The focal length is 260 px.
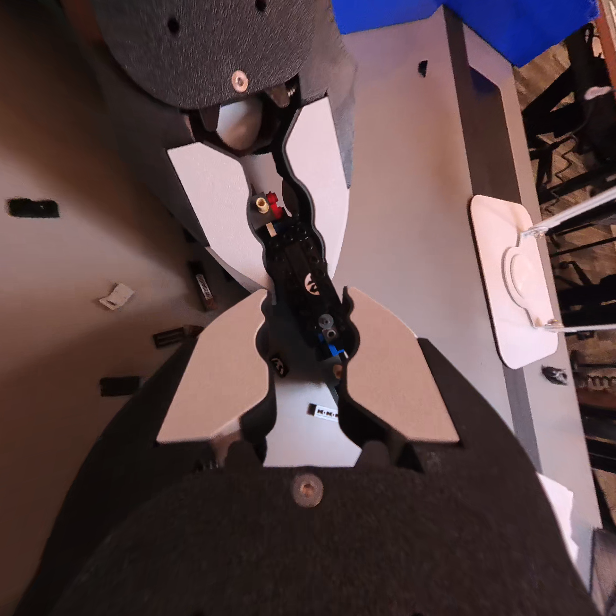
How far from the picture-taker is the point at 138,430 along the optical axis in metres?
0.064

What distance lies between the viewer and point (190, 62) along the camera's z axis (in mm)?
87

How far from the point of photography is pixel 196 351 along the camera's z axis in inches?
3.44

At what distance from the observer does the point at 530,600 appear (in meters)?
0.038

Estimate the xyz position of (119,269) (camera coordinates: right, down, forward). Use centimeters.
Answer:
(-10.6, -2.1, 14.5)

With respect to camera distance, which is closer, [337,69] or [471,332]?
[337,69]

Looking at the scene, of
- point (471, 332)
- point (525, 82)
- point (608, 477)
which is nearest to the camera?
point (471, 332)

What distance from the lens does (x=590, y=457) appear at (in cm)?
105.4

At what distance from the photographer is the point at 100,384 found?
13.0 centimetres

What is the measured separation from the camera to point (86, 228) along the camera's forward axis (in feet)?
0.462

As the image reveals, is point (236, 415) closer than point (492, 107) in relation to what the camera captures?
Yes

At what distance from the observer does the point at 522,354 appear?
33.3 cm

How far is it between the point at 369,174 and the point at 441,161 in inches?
5.18

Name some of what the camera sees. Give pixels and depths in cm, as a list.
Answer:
- small printed tile (321, 411): 18.8 cm
- chassis (300, 260): 13.6 cm

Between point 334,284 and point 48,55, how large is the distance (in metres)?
0.218

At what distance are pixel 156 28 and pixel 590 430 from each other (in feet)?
2.194

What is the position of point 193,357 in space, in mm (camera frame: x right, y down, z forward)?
(-38, 16, 85)

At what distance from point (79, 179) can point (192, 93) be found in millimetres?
99
